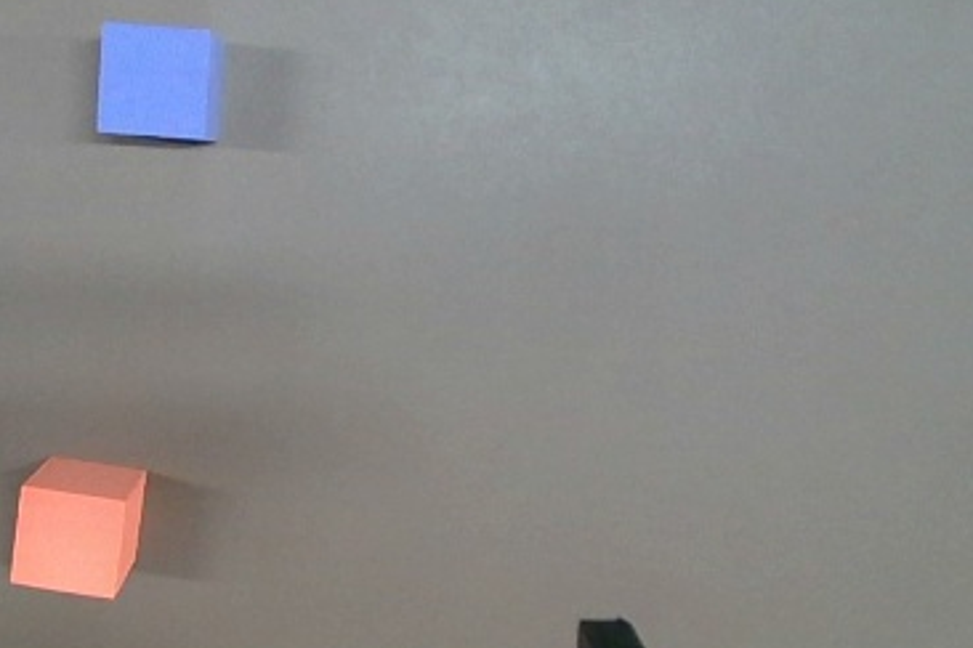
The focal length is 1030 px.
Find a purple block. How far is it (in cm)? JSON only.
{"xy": [155, 78], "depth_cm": 56.2}
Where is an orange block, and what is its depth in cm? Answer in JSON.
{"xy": [78, 529], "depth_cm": 59.3}
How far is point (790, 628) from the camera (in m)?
0.659
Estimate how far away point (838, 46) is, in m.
0.611
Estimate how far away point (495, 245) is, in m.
0.630
